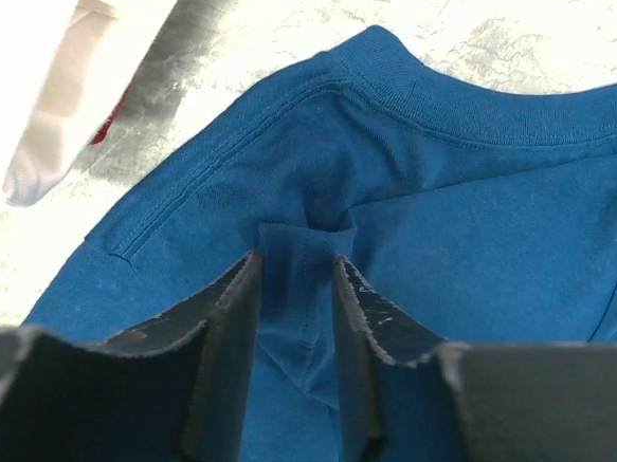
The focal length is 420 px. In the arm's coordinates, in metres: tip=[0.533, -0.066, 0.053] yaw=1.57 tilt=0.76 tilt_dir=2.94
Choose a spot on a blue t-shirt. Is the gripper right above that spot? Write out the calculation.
Blue t-shirt: at (491, 210)
Spot straight below the gripper: (290, 252)
Error right in the picture ≈ 0.091 m
Error up in the picture ≈ 0.015 m
Picture right, in the arm's axes = (cos(yaw), sin(yaw)) = (cos(1.57), sin(1.57)) = (0.001, 1.000)
Picture up, in the arm's axes = (-sin(yaw), cos(yaw)) = (-1.000, 0.001)
Move = error right × picture right + error up × picture up = 0.091 × (0.001, 1.000) + 0.015 × (-1.000, 0.001) = (-0.015, 0.091) m
Target = tip + move = (0.533, -0.066) + (-0.015, 0.091) = (0.518, 0.025) m
Length of the move = √((-0.015)² + 0.091²) = 0.092 m
Lined up (within 0.02 m)? 0.092 ≥ 0.02, so no
